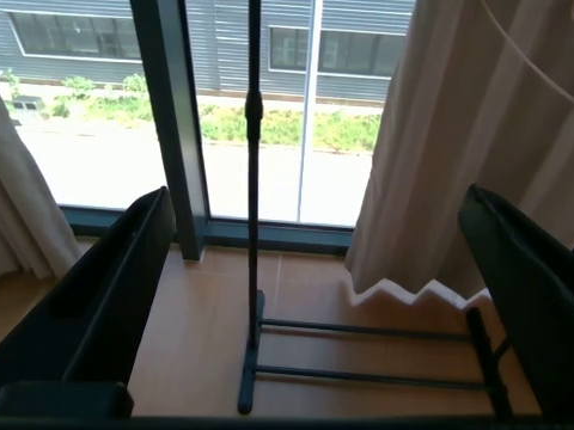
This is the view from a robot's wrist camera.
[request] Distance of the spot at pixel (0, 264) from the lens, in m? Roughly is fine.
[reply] 1.4 m.
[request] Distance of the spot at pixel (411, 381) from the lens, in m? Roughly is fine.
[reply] 1.2 m.
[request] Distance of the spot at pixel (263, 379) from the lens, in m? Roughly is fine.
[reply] 1.2 m.
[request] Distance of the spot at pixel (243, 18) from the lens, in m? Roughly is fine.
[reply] 1.1 m.
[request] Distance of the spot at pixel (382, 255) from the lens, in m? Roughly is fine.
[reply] 1.3 m.
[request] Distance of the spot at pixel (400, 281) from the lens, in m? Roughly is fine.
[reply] 1.4 m.
